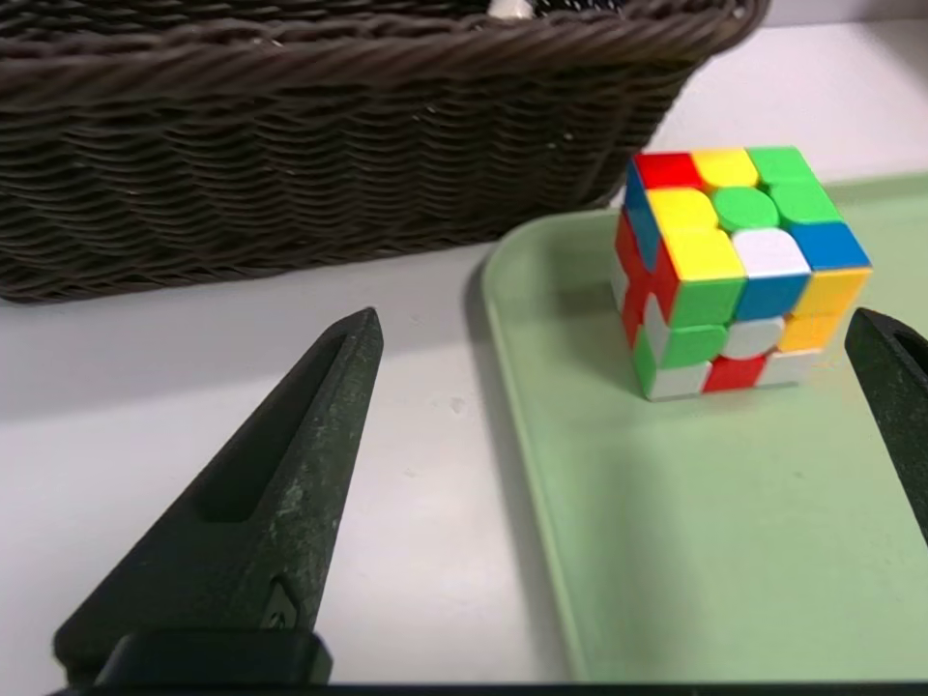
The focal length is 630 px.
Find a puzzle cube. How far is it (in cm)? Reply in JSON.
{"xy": [741, 267], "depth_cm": 16.9}
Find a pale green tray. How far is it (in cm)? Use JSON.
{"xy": [741, 566], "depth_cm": 17.5}
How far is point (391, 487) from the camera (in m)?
0.19
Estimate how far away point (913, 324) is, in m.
0.23
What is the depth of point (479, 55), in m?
0.15
